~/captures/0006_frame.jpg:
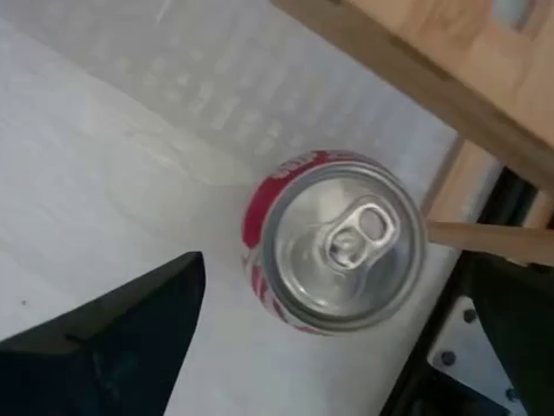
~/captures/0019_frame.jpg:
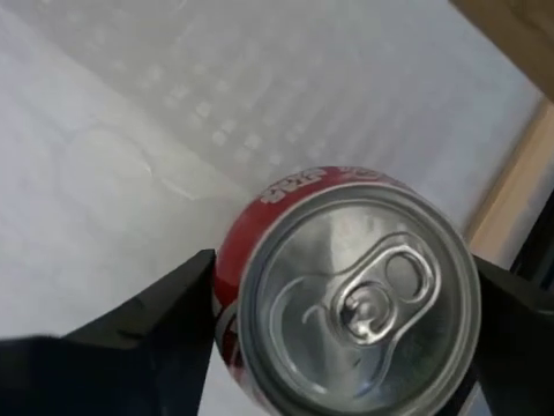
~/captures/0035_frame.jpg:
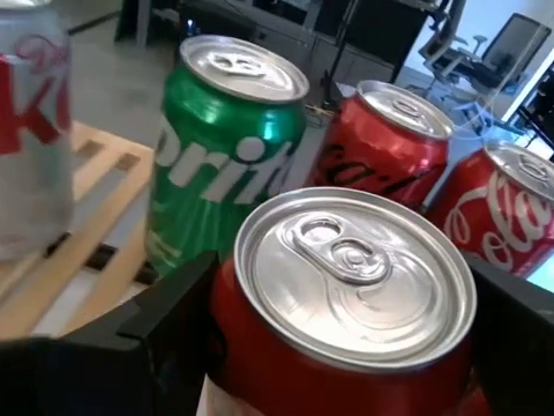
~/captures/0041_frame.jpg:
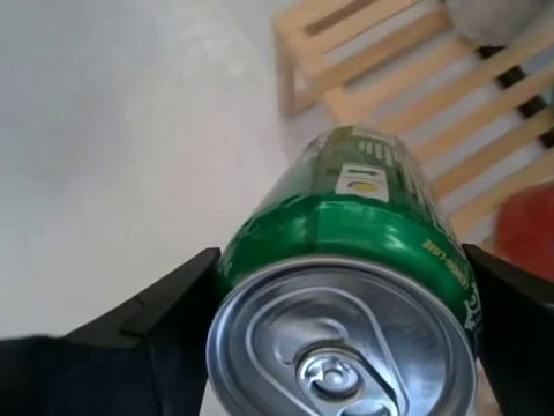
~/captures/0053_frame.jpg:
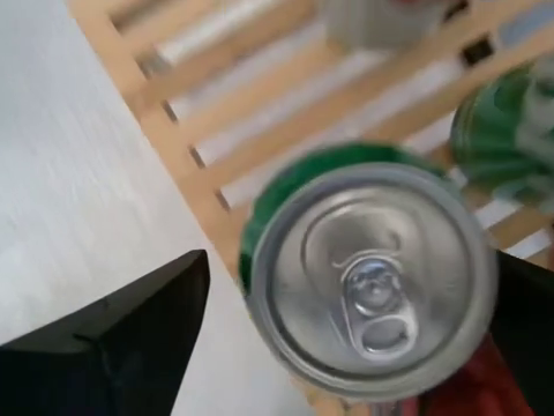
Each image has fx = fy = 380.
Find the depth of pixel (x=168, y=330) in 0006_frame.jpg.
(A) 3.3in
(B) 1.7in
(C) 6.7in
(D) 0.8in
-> A
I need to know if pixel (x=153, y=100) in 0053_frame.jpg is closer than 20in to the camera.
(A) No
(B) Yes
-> B
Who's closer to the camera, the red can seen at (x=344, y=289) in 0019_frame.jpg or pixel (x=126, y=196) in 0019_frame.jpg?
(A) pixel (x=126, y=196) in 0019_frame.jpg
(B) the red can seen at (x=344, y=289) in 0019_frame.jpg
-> B
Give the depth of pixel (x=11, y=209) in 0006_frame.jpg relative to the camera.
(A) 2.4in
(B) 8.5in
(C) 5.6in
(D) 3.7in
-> B
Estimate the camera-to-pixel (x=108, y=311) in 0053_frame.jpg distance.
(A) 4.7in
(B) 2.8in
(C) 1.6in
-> B
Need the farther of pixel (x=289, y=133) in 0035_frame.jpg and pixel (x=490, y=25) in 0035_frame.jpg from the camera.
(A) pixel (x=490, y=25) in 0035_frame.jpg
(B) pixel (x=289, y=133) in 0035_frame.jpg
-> A
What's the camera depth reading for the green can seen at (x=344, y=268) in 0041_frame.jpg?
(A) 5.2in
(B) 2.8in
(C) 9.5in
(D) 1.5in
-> B
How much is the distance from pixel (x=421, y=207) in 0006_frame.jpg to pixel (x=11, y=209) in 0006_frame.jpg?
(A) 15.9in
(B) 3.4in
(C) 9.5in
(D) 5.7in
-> C
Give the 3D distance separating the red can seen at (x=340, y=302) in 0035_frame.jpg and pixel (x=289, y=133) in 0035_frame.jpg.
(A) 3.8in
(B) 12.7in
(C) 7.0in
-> A
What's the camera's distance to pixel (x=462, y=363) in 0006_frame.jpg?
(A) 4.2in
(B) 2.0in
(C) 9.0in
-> C
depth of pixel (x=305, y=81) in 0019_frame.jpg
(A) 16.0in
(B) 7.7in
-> B
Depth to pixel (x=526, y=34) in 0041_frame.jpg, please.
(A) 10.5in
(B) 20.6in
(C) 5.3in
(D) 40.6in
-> A
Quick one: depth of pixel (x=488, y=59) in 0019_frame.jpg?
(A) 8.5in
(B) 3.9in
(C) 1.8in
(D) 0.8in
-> A
